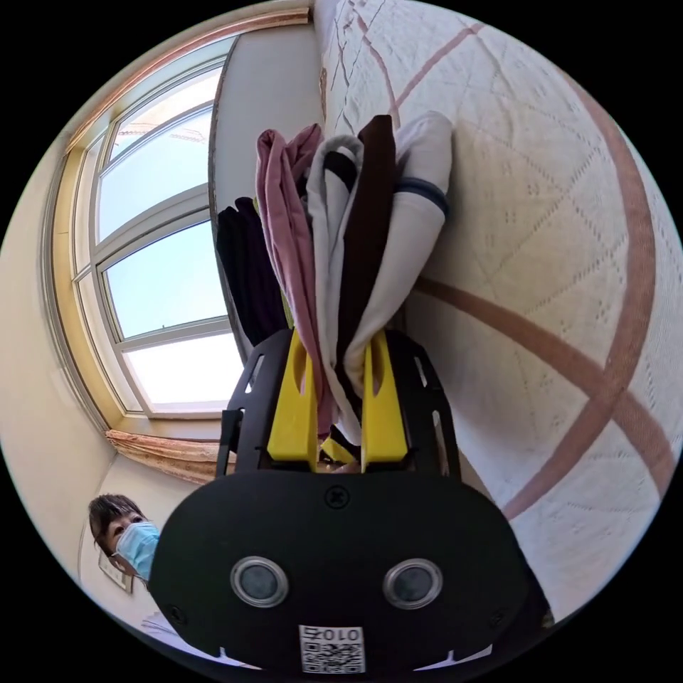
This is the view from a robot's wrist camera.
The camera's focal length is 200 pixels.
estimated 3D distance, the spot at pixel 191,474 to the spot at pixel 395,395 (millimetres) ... 1502
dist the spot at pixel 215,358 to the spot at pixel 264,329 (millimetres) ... 981
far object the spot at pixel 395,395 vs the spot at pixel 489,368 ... spot at pixel 489,368
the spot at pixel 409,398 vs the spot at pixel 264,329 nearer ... spot at pixel 409,398
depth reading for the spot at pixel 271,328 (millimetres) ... 469
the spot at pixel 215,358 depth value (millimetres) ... 1184
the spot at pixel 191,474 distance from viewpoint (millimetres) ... 901
